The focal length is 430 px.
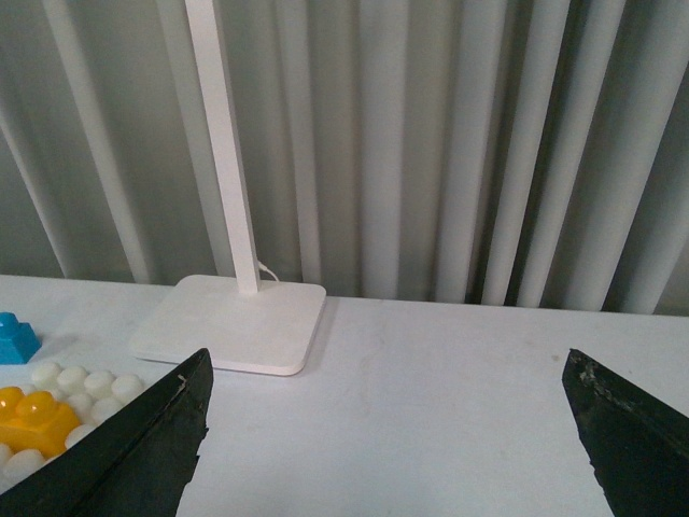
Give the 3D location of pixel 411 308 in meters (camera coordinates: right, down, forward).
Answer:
(0.085, 0.057, 0.545)

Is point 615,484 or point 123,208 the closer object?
point 615,484

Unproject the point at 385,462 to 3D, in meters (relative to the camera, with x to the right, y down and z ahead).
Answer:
(0.035, 0.168, 0.360)

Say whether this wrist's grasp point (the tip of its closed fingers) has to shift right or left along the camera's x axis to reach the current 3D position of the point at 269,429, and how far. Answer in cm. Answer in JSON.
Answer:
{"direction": "left", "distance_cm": 7.6}

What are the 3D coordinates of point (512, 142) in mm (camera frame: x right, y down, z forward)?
(187, -134, 474)

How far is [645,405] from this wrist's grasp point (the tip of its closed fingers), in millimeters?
52

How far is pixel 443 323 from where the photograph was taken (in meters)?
0.518

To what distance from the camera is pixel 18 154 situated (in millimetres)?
549

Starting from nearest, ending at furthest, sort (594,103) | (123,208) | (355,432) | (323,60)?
1. (355,432)
2. (594,103)
3. (323,60)
4. (123,208)

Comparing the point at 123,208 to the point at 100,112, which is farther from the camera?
the point at 123,208

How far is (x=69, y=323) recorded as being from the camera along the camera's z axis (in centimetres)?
51.8

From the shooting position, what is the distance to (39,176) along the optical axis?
572 mm

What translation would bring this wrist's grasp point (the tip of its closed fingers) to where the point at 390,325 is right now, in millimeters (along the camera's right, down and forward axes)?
(47, 52, 415)

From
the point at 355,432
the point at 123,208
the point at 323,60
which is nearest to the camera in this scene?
the point at 355,432

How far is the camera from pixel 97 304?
1.823 ft

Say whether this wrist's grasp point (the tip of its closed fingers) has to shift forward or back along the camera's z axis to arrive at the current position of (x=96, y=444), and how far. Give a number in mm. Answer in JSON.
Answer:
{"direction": "back", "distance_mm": 31}

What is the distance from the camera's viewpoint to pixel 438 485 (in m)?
0.341

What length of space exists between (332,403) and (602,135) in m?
0.411

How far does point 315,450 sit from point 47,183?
0.516m

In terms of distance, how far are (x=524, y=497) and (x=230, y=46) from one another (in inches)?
21.11

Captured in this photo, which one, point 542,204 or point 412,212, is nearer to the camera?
point 542,204

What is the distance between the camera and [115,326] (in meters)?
0.512

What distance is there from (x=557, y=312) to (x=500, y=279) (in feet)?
0.263

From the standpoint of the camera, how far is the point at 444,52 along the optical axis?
46.9 cm

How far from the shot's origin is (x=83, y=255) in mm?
646

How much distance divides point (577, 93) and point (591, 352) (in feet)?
0.911

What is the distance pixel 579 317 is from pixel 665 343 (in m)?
0.090
